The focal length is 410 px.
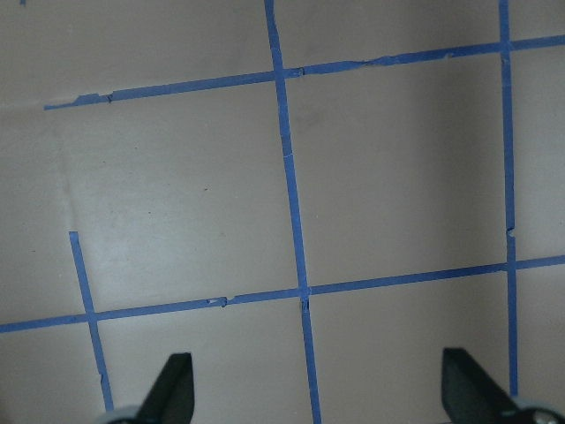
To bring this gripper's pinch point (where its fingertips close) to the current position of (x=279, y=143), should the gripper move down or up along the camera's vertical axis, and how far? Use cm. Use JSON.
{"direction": "up", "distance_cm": 13.1}

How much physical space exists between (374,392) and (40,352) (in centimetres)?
40.0

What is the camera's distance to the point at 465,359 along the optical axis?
0.440ft

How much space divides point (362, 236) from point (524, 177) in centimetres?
18.9

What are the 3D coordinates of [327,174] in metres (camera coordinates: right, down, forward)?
(0.044, -0.038, 0.446)

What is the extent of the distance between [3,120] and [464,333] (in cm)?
56.8

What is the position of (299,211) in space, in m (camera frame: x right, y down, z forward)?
(0.013, 0.002, 0.453)

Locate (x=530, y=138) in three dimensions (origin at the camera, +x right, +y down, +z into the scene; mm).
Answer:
(263, -77, 442)

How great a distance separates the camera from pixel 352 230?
45.7cm

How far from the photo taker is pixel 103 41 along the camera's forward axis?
0.420 m

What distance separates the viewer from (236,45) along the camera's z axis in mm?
423

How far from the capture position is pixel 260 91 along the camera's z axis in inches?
16.95

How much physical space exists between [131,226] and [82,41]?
0.200 m

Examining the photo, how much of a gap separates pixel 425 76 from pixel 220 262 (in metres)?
0.300

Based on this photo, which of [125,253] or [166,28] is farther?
[125,253]

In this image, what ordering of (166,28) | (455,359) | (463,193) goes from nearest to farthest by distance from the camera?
(455,359), (166,28), (463,193)

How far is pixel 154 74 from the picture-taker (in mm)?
427

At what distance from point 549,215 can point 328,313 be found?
0.892ft

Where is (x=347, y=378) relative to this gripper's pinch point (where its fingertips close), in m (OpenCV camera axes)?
(0.061, 0.142, 0.329)

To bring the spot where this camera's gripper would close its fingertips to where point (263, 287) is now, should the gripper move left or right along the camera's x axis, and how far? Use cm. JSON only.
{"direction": "left", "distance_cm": 3.8}

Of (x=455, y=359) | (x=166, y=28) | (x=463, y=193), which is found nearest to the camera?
(x=455, y=359)

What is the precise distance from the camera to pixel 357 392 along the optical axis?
0.492 meters

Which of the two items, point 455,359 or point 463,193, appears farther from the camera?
point 463,193

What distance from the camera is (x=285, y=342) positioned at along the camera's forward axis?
0.479 metres

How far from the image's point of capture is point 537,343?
19.02 inches

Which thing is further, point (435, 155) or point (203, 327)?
point (203, 327)

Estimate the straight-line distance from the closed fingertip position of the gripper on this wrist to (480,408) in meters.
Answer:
0.062
